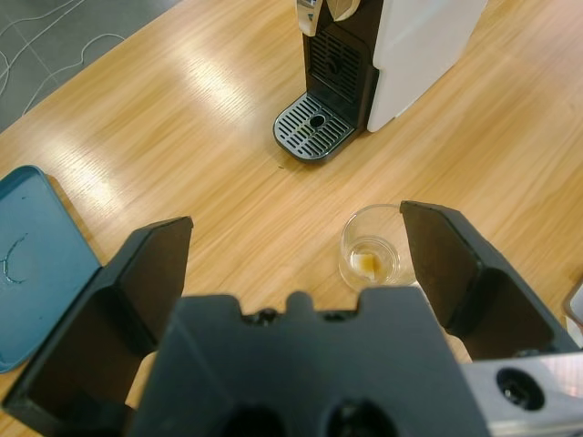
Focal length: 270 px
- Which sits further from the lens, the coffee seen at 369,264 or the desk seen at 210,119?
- Checking the desk seen at 210,119 against the coffee seen at 369,264, the farther from the camera turns out to be the desk.
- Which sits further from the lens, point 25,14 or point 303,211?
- Checking point 303,211 against point 25,14, the farther from the camera turns out to be point 25,14.
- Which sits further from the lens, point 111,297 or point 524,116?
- Checking point 524,116 against point 111,297, the farther from the camera turns out to be point 524,116.
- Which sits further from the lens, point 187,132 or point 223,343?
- Checking point 223,343 against point 187,132, the farther from the camera turns out to be point 187,132.
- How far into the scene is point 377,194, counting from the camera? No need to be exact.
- From where the picture was taken, point 377,194 is about 32 cm away.
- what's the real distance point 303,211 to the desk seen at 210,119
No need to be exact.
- The Euclidean distance from point 303,211 to the desk seen at 210,119 measures 19 cm.
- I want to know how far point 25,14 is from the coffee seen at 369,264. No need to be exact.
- From point 25,14 to the coffee seen at 369,264 it is 296 cm.
